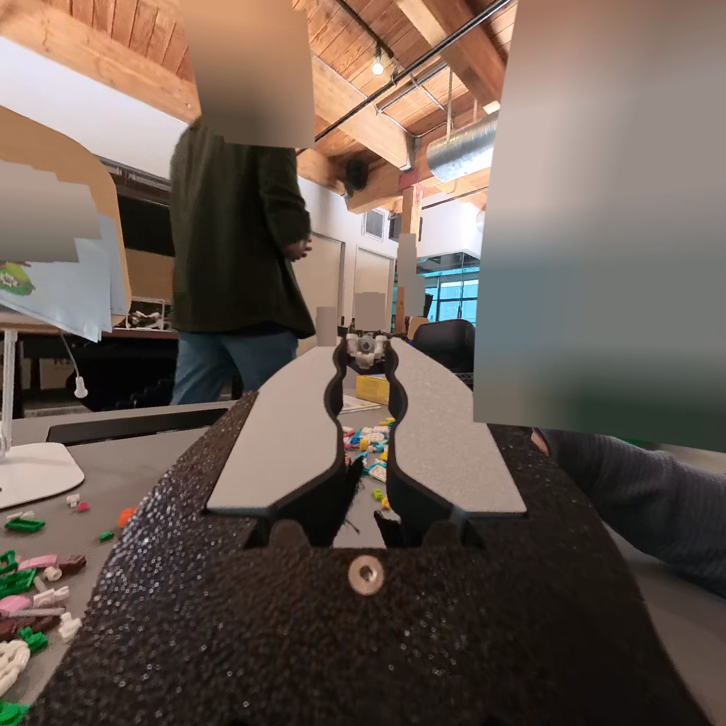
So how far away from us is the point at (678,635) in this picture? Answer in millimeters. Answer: 178mm
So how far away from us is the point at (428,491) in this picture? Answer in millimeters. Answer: 66mm
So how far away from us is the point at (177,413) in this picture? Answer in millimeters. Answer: 562mm
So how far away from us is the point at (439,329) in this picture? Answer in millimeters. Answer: 212mm
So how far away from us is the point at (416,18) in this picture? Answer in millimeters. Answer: 2103mm
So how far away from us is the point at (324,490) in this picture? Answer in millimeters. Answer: 70mm
